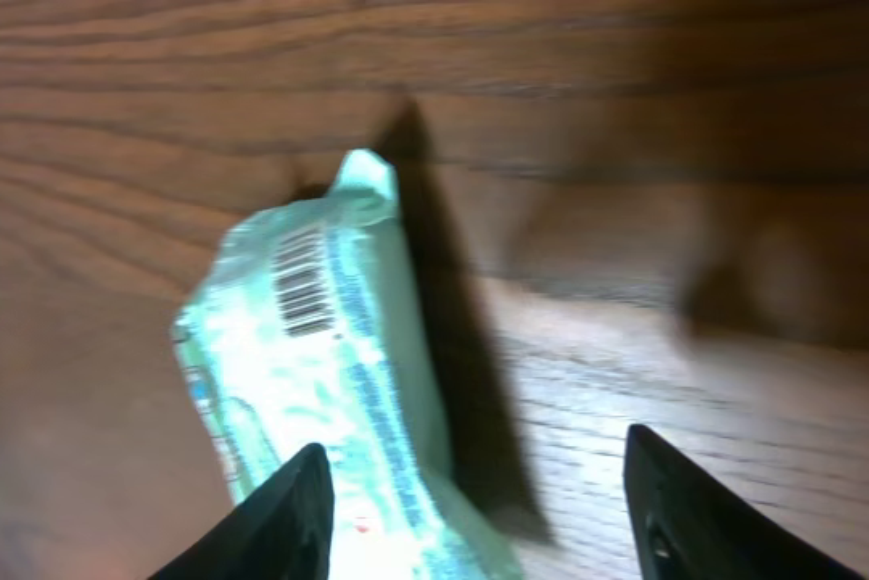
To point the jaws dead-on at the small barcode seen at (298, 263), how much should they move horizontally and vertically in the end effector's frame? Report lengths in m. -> 0.035 meters left / 0.030 meters up
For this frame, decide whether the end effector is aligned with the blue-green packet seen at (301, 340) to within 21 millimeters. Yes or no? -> no
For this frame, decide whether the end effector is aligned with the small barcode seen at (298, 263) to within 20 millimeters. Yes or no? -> no
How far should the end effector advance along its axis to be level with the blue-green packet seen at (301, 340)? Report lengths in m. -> 0.024 meters
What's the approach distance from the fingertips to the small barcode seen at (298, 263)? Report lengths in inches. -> 1.2 inches
